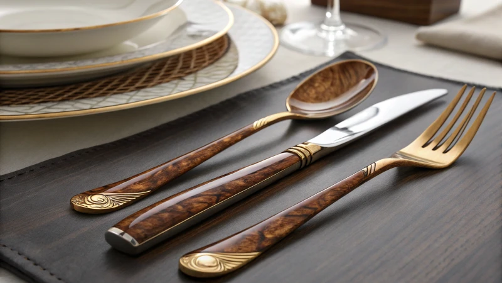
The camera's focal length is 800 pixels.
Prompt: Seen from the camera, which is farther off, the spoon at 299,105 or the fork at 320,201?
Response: The spoon is deeper.

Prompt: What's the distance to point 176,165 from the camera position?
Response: Maybe 394 millimetres.

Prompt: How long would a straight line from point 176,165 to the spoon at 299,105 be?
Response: Around 109 millimetres, point to point.

